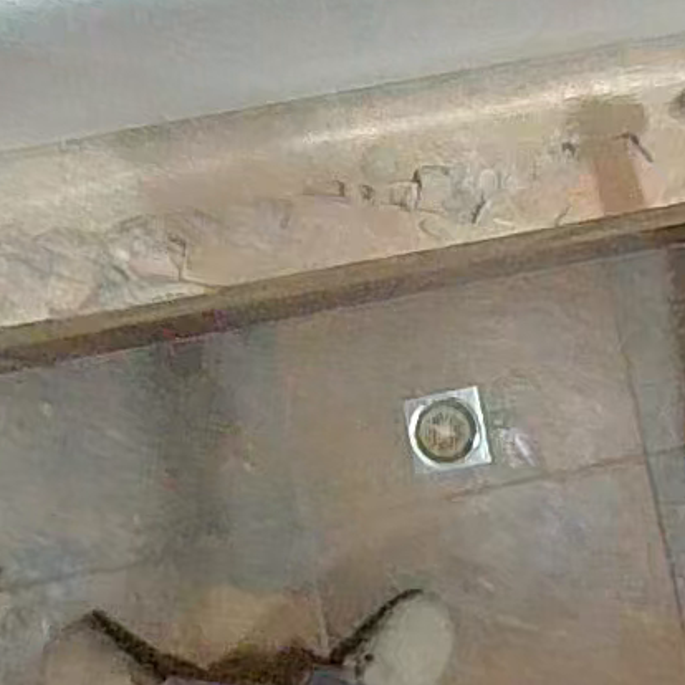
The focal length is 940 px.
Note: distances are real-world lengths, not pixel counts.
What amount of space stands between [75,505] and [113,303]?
847mm

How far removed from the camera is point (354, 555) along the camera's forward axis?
1260 mm

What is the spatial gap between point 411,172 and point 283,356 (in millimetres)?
838

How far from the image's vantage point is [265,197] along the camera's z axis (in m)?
0.444

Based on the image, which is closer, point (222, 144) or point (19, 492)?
point (222, 144)

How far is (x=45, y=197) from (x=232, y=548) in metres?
0.883

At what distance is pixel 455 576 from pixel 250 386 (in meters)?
0.369

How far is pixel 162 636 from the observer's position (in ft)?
4.019

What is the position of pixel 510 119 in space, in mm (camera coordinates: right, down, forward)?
(81, -108, 452)

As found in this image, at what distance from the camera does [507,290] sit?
49.39 inches

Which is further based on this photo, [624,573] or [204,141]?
[624,573]

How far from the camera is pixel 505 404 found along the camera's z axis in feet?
4.141

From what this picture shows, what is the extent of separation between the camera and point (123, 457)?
1232 millimetres

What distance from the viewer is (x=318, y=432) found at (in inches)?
50.28

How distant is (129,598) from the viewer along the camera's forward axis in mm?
1219

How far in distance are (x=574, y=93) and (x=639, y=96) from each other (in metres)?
0.032

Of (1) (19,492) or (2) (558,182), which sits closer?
(2) (558,182)

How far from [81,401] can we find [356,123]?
2.836ft

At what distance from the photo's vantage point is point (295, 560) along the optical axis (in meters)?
1.263

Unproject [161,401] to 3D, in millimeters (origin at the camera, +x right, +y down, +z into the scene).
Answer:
(-235, 76, 1236)

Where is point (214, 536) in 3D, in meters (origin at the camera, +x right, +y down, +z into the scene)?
(-0.169, 0.256, 1.257)
